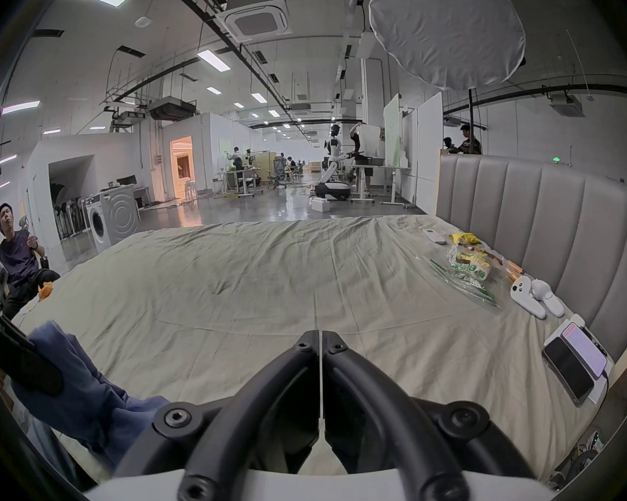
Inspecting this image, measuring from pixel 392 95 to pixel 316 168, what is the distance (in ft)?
11.03

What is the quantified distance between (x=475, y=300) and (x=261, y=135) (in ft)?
25.48

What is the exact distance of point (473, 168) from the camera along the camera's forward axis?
2.112ft

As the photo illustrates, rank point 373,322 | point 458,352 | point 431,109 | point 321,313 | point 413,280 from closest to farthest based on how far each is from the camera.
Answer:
point 458,352
point 373,322
point 321,313
point 413,280
point 431,109

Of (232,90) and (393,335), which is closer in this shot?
(393,335)

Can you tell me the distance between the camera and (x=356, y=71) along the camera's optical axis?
4861 millimetres

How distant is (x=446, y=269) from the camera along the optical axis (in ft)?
1.62

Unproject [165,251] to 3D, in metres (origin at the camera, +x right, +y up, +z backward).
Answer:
(-0.626, -0.010, -0.729)

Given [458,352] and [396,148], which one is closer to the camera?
[458,352]

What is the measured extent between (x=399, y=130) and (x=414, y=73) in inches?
111.45

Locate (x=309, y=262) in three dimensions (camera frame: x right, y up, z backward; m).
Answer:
(-0.012, -0.036, -0.610)

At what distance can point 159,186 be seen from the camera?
18.714 ft

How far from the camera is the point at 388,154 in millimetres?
3826

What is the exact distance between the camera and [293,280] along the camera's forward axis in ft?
1.70

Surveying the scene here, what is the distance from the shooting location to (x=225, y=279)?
0.53 m

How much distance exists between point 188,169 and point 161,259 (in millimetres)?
7426

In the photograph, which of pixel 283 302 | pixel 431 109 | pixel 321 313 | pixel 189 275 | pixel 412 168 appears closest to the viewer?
pixel 321 313

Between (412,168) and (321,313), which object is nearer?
(321,313)

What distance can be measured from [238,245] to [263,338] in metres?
0.49

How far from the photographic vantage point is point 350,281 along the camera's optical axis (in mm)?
505

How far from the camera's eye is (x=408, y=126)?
309.9 centimetres

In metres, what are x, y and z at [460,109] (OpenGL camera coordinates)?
(5.982, 5.807, -5.681)

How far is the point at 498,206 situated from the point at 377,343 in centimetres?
67.0
